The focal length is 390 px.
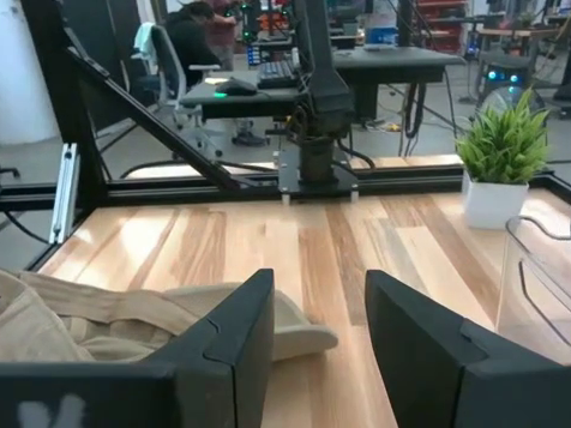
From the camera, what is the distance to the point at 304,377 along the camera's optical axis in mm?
315

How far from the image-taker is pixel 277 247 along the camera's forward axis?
495 mm

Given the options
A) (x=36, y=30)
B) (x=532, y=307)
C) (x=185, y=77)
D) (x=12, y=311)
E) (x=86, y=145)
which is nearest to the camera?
(x=12, y=311)

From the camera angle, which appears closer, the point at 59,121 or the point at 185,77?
the point at 59,121

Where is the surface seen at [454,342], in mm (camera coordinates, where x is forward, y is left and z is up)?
(65, -28, -22)

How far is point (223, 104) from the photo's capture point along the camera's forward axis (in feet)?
3.582

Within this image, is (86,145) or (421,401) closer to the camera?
(421,401)

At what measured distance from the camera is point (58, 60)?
0.522 meters

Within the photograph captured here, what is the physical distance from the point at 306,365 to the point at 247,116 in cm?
89.2

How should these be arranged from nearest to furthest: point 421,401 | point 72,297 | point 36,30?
point 421,401
point 72,297
point 36,30

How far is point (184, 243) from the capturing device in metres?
0.511

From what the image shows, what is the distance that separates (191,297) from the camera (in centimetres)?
35.6

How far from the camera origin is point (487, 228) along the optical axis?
20.18 inches

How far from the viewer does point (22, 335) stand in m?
0.234

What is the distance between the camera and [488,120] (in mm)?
462

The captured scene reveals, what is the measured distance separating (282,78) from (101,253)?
33.75 inches

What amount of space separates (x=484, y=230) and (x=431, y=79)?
72.6 cm

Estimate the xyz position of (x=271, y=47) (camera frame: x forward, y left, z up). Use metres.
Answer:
(3.320, 0.119, 1.429)

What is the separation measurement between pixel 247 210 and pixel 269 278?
0.502m

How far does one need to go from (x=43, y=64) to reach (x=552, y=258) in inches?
27.21

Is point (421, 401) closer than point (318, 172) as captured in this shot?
Yes

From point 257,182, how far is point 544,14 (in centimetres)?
433.0

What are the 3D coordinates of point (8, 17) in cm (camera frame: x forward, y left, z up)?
(327.6, 236.9, 168.5)
